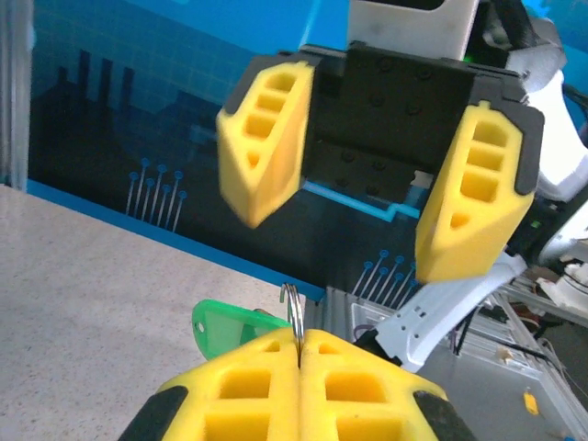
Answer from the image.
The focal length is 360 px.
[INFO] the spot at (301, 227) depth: 76.0 centimeters.
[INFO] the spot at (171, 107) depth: 68.6 centimeters.
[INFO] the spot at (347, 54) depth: 14.9 centimeters.
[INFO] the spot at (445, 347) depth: 77.4 centimeters.
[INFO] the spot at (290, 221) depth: 75.8 centimeters.
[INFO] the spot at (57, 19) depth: 64.1 centimeters.
